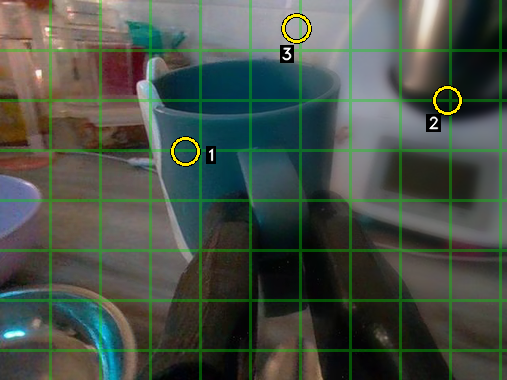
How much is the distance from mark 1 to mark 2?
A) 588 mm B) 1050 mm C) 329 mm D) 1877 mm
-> C
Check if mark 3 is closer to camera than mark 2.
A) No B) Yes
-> A
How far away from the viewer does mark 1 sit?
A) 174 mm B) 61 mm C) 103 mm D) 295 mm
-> C
